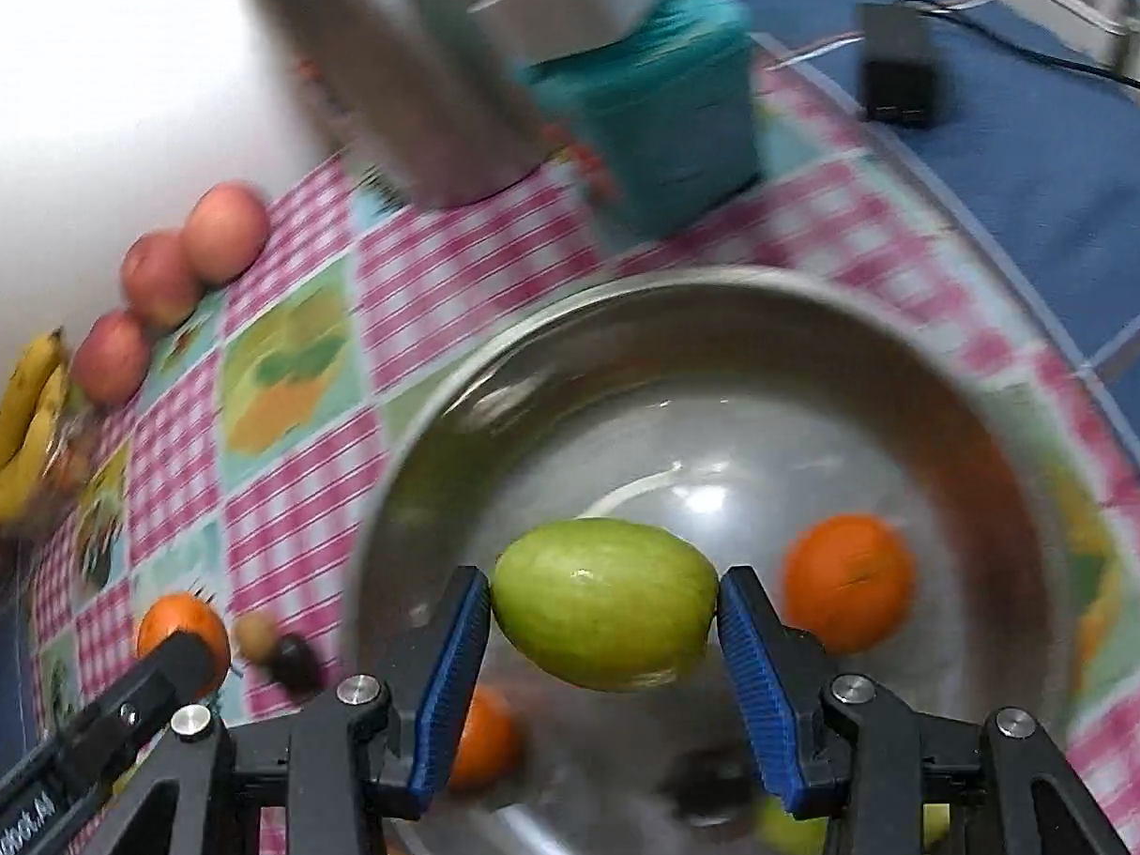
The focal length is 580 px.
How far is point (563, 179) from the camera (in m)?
0.279
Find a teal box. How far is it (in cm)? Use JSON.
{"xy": [655, 112], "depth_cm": 17.9}
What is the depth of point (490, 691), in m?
0.193
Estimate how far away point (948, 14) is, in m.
0.230
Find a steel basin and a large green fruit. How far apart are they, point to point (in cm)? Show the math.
Steel basin: pixel (728, 408), depth ≈ 20.2 cm
Large green fruit: pixel (608, 603), depth ≈ 11.1 cm
Difference across the image ≈ 6.2 cm
Depth difference = 20.2 - 11.1 = 9.1 cm
Total distance = √(difference across the image² + depth difference²) = √(6.2² + 9.1²) = 11.0 cm
